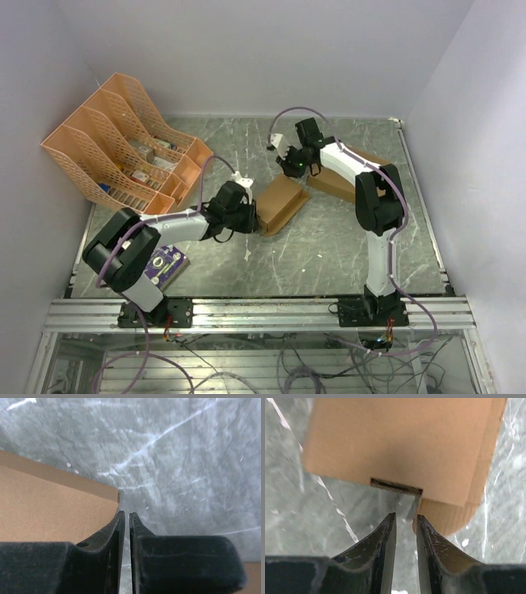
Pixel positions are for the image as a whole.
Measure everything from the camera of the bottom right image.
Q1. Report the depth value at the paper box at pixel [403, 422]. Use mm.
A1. Approx. 111 mm.

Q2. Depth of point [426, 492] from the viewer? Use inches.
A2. Approx. 4.8 in.

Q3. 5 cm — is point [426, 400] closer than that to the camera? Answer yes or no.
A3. No.

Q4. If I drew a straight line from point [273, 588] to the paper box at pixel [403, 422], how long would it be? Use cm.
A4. Approx. 9.6 cm.

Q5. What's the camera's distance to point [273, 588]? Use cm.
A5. Approx. 3.2 cm.

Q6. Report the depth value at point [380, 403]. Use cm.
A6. Approx. 10.6 cm.

